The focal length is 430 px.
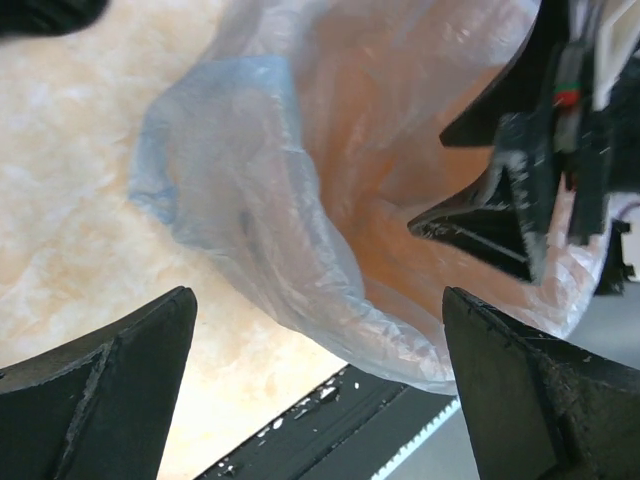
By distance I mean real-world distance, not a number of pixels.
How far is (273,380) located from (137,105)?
0.30 m

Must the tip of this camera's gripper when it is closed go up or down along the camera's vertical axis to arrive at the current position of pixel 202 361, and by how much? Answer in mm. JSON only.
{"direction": "down", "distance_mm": 95}

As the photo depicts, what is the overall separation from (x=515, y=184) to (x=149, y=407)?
14.6cm

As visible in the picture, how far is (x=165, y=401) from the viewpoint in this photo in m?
0.12

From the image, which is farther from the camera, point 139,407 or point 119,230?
point 119,230

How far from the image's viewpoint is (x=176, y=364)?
131 millimetres

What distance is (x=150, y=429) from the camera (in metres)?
0.11

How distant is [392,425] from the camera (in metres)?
0.48

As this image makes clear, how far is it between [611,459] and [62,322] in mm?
395

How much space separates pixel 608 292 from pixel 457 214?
372 mm

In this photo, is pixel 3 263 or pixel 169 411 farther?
pixel 3 263

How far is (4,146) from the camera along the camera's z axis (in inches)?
13.93

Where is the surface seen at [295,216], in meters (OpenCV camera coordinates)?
(-0.011, -0.010, 0.187)

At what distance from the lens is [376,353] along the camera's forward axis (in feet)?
0.67

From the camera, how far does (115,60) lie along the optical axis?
0.40 meters

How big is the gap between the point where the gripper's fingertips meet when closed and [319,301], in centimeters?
5.0

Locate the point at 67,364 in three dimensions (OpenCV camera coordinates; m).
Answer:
(-0.048, 0.024, 0.081)

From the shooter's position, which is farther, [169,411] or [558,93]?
[558,93]

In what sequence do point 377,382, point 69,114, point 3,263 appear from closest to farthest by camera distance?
point 3,263
point 69,114
point 377,382

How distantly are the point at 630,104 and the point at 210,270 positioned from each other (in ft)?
1.14

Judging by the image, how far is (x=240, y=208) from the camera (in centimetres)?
21.6

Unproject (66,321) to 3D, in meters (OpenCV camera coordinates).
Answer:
(-0.214, 0.069, 0.361)

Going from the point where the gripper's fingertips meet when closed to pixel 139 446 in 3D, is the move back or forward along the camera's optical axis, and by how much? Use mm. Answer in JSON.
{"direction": "back", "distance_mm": 45}

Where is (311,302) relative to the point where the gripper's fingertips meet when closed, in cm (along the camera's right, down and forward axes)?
(-0.3, 1.0, 5.2)

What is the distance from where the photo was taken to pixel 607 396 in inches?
2.53

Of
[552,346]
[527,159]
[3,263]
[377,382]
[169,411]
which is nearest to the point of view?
[552,346]

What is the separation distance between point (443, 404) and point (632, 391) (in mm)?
494
